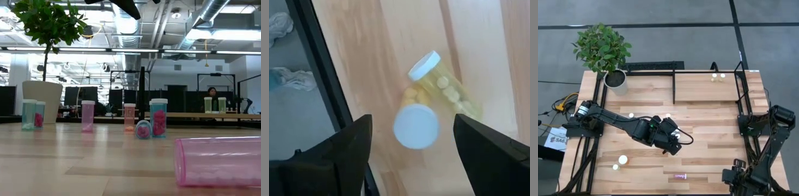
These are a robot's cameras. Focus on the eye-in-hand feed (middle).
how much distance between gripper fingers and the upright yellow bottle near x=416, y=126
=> 0.3 cm.
